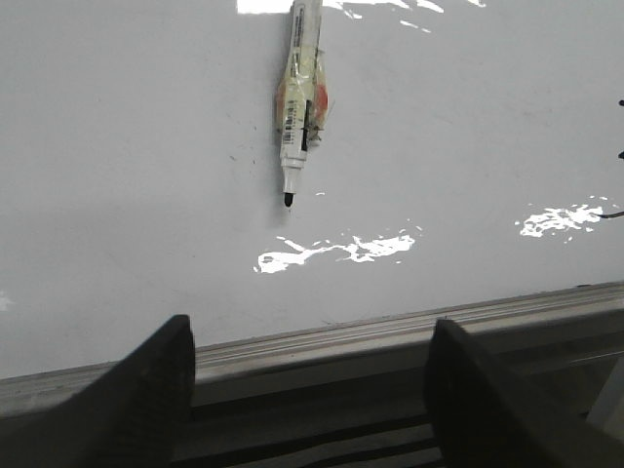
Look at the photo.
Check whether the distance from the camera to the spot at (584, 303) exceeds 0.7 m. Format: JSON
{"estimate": false}
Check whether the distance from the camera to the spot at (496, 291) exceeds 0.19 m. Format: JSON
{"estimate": true}
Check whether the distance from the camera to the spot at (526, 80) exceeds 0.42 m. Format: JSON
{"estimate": false}
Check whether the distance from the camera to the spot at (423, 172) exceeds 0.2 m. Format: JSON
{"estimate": true}
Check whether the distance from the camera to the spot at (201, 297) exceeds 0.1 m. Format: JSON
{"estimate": true}
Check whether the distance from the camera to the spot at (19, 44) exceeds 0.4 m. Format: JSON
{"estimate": false}
